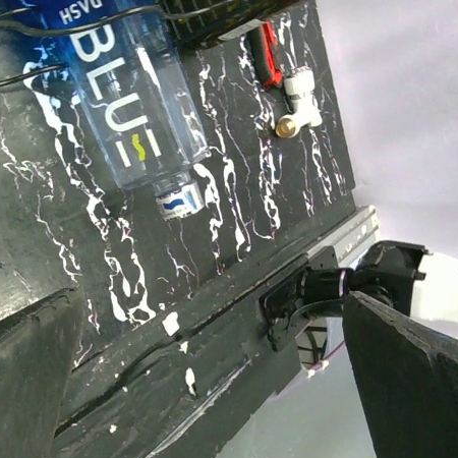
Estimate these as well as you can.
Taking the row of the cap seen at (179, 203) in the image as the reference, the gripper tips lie below it.
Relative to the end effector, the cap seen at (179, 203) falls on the left.
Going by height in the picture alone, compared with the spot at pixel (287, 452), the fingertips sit higher.
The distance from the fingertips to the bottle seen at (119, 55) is 8.0 inches.
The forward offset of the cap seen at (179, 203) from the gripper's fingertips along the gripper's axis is 6.0 inches.
